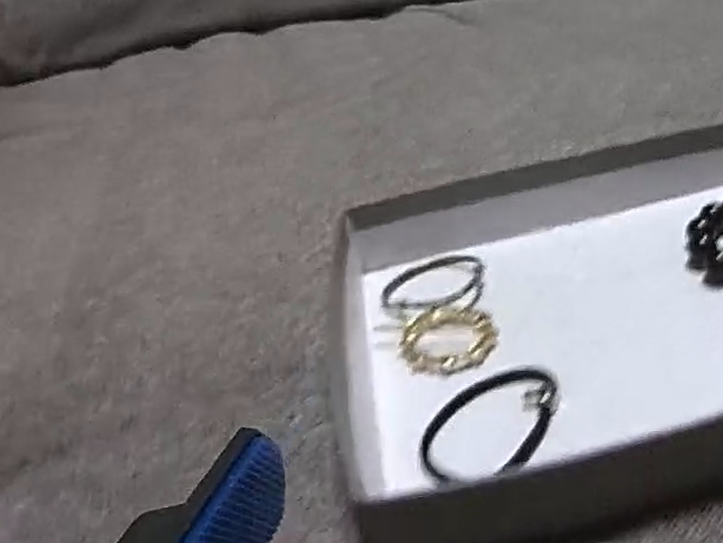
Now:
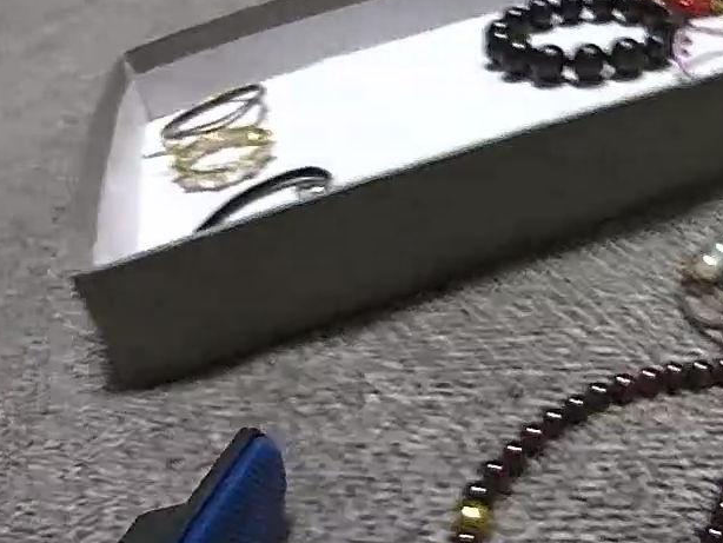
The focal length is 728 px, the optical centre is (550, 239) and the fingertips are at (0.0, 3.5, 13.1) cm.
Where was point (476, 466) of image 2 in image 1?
out of view
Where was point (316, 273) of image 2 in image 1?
[562, 511]
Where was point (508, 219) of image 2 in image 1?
[720, 471]
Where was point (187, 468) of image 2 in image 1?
out of view
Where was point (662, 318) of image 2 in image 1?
out of view
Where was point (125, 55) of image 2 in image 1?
[345, 214]
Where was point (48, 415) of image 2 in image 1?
out of view
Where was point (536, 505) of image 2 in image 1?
out of view
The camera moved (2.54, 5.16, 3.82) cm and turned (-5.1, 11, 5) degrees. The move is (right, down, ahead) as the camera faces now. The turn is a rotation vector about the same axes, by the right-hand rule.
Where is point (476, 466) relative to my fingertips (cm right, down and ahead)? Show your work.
Match in image 1: out of view, so can't triangulate
Depth by eye ≈ 13.2 cm
Right of the camera ≈ -1.4 cm
Down from the camera ≈ 4.3 cm
From the fingertips = (right, down, depth) - fingertips = (-1.4, 4.3, 13.2) - (0.0, 3.5, 13.1) = (-1.4, 0.8, 0.1) cm
Between the fingers? yes
